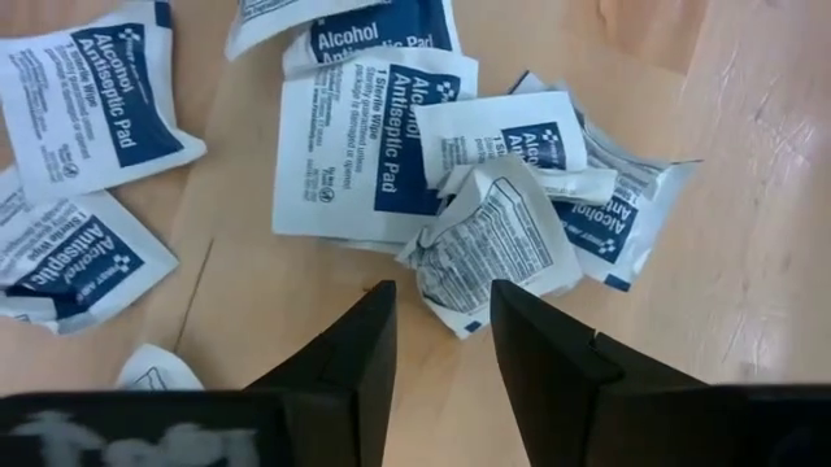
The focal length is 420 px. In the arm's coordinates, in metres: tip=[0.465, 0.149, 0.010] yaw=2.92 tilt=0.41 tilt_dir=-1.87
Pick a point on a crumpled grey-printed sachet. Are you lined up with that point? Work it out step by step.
Crumpled grey-printed sachet: pixel (500, 247)
Spot straight below the gripper: (451, 302)
Gap right in the picture ~ 0.013 m
Gap up in the picture ~ 0.015 m
Picture right, in the arm's axes = (cos(yaw), sin(yaw)) = (cos(2.92), sin(2.92)) = (-0.976, 0.220)
Picture up, in the arm's axes = (-sin(yaw), cos(yaw)) = (-0.220, -0.976)
Move = gap right * picture right + gap up * picture up = 0.013 * (-0.976, 0.220) + 0.015 * (-0.220, -0.976) = (-0.016, -0.012) m
Target = tip + move = (0.465, 0.149) + (-0.016, -0.012) = (0.449, 0.137) m
Distance to move = sqrt((-0.016)**2 + (-0.012)**2) = 0.02000 m
Lined up (within 0.02 m)? 0.02000 >= 0.02, so no
